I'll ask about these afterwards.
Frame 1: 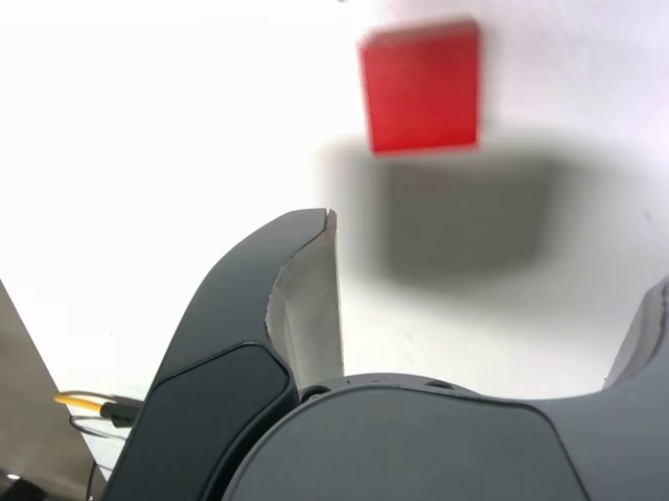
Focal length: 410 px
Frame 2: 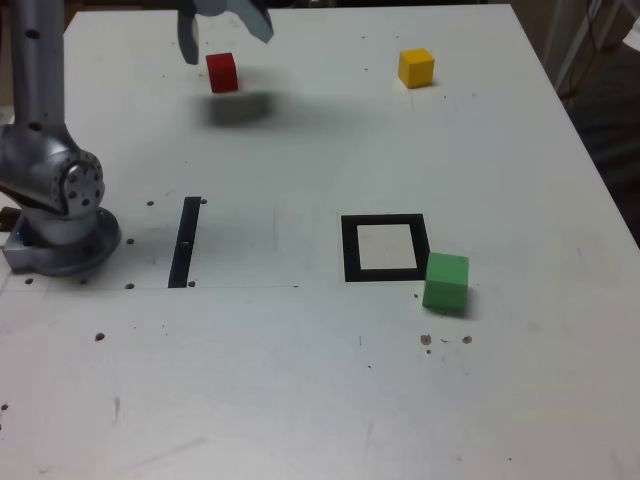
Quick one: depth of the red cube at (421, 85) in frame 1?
139 mm

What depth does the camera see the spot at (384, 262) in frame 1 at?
236 mm

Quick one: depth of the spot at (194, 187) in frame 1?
234 mm

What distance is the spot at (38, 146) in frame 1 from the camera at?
240 mm

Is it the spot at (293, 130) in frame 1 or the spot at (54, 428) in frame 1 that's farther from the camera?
the spot at (54, 428) in frame 1

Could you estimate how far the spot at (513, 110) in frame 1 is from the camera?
176 mm

